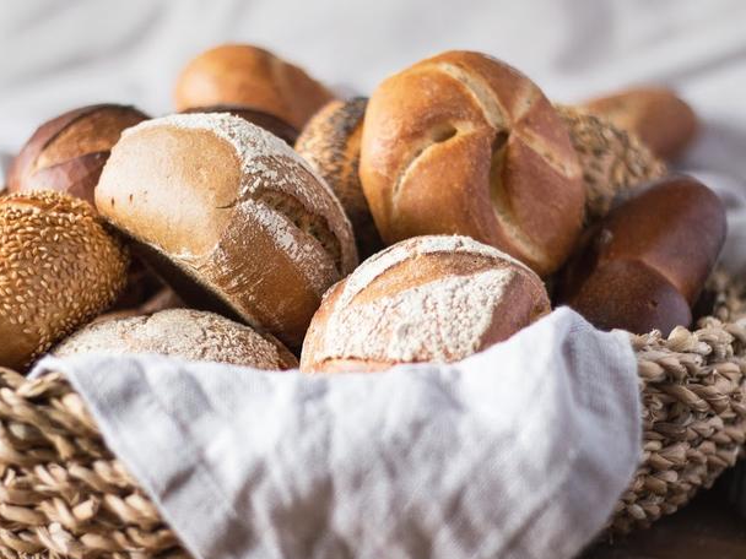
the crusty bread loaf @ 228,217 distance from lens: 0.585 m.
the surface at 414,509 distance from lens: 0.482 m.
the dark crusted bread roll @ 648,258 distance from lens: 0.640 m.
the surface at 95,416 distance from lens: 0.485 m.
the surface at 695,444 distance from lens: 0.564 m.
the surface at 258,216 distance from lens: 0.589 m.
